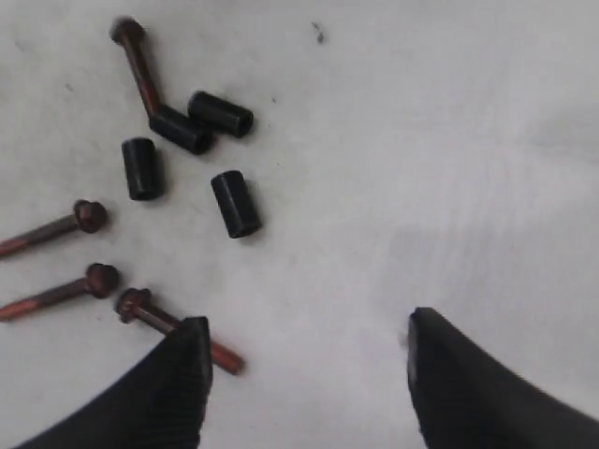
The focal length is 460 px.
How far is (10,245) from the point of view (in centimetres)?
26.6

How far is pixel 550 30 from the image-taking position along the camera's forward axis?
23.3cm

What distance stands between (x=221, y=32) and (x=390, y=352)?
0.199 m

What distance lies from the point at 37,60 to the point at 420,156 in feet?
0.790

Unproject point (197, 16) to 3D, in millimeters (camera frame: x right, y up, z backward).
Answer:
(-62, 112, -274)

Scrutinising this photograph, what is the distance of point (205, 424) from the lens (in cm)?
23.1

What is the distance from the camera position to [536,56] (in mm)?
232

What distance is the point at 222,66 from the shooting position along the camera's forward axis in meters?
0.265

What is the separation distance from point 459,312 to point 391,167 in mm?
78

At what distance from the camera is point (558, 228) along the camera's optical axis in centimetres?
21.7

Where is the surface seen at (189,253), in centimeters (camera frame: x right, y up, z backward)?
(-6.2, -2.6, -25.0)

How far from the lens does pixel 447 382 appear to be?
0.092m

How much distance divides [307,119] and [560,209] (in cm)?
13.2

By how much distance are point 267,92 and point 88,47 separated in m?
0.119

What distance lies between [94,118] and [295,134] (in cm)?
12.3

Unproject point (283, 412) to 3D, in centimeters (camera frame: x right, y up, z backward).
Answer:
(-0.9, -10.2, -22.7)

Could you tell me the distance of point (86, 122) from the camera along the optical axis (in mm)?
276

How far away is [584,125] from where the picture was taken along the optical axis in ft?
0.728
